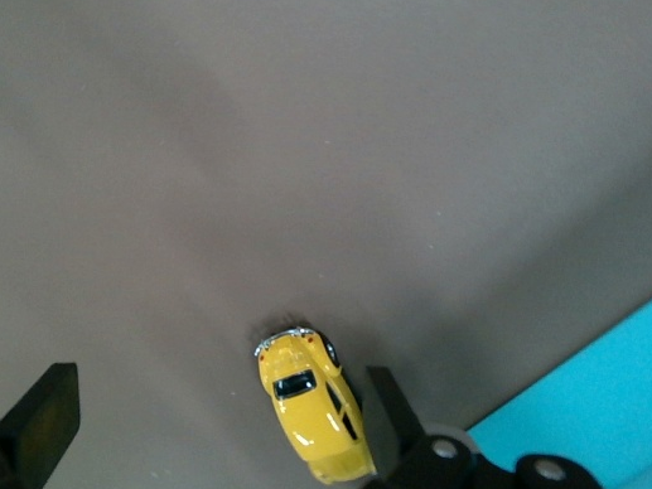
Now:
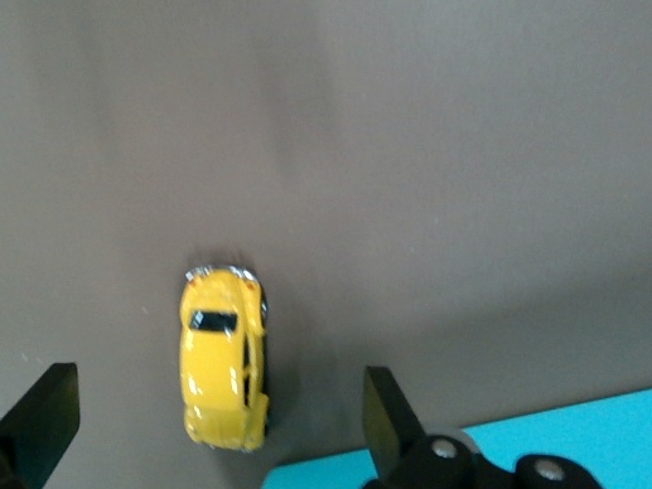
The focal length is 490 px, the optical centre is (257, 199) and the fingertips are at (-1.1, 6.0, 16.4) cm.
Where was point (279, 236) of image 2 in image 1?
[313, 285]
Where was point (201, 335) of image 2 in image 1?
[289, 398]
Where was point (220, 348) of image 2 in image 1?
[310, 402]
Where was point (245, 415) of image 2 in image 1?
[358, 446]
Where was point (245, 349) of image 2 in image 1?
[331, 394]
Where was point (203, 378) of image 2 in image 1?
[308, 430]
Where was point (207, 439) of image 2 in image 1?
[337, 478]
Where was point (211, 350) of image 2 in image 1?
[303, 406]
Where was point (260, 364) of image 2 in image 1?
[350, 398]
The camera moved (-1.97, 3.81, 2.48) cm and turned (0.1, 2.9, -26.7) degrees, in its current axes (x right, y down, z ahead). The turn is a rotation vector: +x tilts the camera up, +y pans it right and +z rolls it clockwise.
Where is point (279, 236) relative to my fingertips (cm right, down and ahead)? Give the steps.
Match in image 1: (313, 285)
Lens distortion: small
Without the rotation = (313, 285) rotated by (-0.1, -2.9, 26.7) degrees = (244, 296)
Disparity in y = 296 - 236 = 60 px
Pixels from centre = 296 - 199 = 97 px
Depth = (focal length × move down - pixels from centre × move ahead) / disparity = (490 × 3.81 - 97 × 2.48) / 60 = (1866.9 - 240.56) / 60 = 1626.34 / 60 = 27.1 cm
Right of the camera = (x - centre x) × depth / focal length = (279 - 257) × 27.1 / 490 = 1.2 cm
Down from the camera = (y - centre y) × depth / focal length = (236 - 199) × 27.1 / 490 = 2.0 cm
Offset = (right, down, depth) - fingertips = (1.2, 2.0, 27.1) - (-1.1, 6.0, 16.4) = (2.3, -4.0, 10.7) cm
Is that point where the fingertips would close? no
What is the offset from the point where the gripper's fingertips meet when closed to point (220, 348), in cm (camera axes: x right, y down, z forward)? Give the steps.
Match in image 1: (310, 402)
Lens distortion: small
Without the rotation = (310, 402) rotated by (-0.1, -2.9, 26.7) degrees = (189, 400)
Disparity in y = 400 - 348 = 52 px
Pixels from centre = 400 - 199 = 201 px
Depth = (focal length × move down - pixels from centre × move ahead) / disparity = (490 × 3.81 - 201 × 2.48) / 52 = (1866.9 - 498.48) / 52 = 1368.42 / 52 = 26.3 cm
Right of the camera = (x - centre x) × depth / focal length = (220 - 257) × 26.3 / 490 = -2.0 cm
Down from the camera = (y - centre y) × depth / focal length = (348 - 199) × 26.3 / 490 = 8.0 cm
Offset = (right, down, depth) - fingertips = (-2.0, 8.0, 26.3) - (-1.1, 6.0, 16.4) = (-0.9, 2.0, 9.9) cm
Is that point where the fingertips would close? no
